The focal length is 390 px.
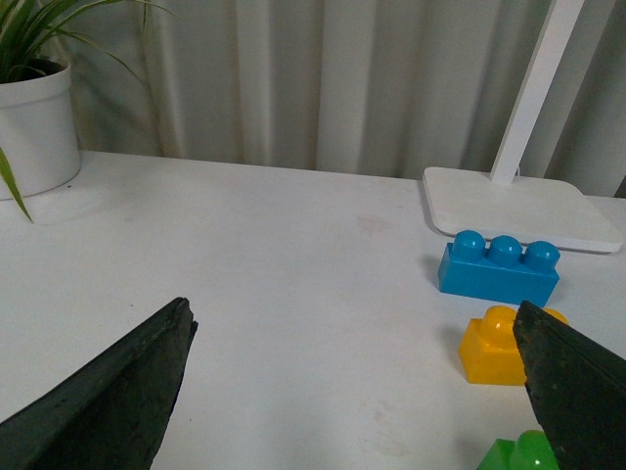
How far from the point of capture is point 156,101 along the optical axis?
656 millimetres

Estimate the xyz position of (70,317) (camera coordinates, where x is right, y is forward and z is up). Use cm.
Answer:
(-21.0, 33.6, -6.7)

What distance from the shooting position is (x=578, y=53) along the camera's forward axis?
1.779ft

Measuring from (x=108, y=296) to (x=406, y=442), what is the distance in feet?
0.932

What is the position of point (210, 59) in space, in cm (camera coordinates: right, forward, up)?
(-16.2, 61.5, 28.8)

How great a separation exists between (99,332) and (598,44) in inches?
27.73

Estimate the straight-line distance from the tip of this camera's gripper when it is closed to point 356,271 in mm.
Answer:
308

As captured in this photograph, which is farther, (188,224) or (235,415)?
(188,224)

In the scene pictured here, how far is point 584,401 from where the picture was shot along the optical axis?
76 mm

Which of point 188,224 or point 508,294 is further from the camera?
point 188,224

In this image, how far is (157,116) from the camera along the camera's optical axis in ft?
2.219

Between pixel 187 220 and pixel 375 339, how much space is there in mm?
273

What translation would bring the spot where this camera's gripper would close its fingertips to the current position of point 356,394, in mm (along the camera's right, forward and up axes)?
(22, 183, -94)

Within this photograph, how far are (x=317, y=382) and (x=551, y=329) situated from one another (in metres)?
0.230

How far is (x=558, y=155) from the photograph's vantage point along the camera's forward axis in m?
0.663

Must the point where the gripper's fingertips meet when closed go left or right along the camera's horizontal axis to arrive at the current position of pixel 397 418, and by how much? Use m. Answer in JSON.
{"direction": "right", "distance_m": 0.049}

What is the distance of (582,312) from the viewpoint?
36.8cm

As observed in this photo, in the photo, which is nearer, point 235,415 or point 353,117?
point 235,415

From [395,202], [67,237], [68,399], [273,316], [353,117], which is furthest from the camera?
[353,117]

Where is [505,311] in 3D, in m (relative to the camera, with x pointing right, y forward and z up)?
(0.138, 0.278, -0.051)

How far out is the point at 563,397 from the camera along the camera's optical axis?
0.082m

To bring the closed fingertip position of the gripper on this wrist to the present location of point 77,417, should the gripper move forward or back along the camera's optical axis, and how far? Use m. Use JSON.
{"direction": "back", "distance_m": 0.041}

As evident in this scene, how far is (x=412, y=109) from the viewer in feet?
2.062

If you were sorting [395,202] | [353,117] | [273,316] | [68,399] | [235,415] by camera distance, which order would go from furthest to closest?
[353,117] > [395,202] > [273,316] > [235,415] > [68,399]

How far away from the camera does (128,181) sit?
0.552m

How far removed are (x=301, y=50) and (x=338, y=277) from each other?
1.283 feet

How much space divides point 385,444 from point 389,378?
53mm
